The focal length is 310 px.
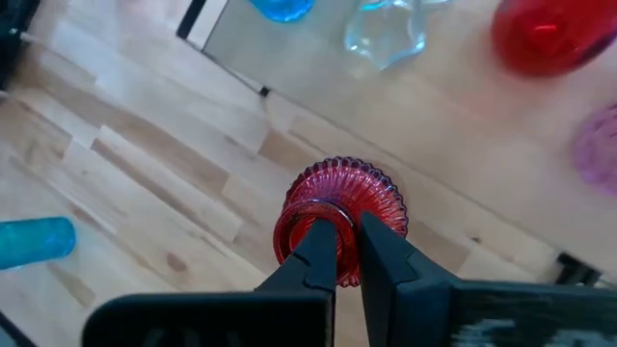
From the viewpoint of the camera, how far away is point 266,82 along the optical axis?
0.871ft

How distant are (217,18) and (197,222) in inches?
10.76

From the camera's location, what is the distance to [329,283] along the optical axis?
6.1 centimetres

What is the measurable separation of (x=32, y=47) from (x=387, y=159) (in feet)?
2.00

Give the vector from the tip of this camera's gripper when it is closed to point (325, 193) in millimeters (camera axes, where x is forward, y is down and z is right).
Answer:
(11, -11, -6)

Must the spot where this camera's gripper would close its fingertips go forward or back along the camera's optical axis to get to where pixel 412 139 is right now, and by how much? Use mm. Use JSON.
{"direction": "forward", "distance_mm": 128}

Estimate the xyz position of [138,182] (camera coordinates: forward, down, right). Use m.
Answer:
(0.462, 0.014, -0.262)

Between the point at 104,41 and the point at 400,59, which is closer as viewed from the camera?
the point at 400,59

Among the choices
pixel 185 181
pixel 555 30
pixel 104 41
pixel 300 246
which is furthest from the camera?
pixel 104 41

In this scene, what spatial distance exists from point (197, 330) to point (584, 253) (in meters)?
0.26

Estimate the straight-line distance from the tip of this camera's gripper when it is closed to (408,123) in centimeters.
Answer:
15.3

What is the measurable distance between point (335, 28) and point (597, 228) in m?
0.24

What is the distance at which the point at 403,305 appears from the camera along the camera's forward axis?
56 mm

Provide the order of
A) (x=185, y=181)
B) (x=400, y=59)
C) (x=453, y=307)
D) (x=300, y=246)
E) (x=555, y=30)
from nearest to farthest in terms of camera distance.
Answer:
(x=453, y=307), (x=300, y=246), (x=555, y=30), (x=400, y=59), (x=185, y=181)

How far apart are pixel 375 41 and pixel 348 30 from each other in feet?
0.08

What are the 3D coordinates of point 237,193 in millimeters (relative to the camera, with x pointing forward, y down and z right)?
(426, 27, -105)

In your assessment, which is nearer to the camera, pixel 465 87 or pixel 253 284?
pixel 465 87

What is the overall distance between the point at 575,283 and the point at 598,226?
0.17 m

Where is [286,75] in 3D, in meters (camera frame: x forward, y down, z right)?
(0.261, -0.082, -0.023)

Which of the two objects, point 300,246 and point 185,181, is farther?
point 185,181

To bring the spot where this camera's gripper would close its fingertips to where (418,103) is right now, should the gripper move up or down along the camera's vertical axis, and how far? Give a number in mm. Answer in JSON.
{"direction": "up", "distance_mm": 71}

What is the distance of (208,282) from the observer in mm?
430

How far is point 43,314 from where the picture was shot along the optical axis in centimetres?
49.1

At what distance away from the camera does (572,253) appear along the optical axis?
21.2cm

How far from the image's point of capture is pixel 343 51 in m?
0.25

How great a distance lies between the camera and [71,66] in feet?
1.64

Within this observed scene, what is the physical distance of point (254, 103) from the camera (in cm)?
42.5
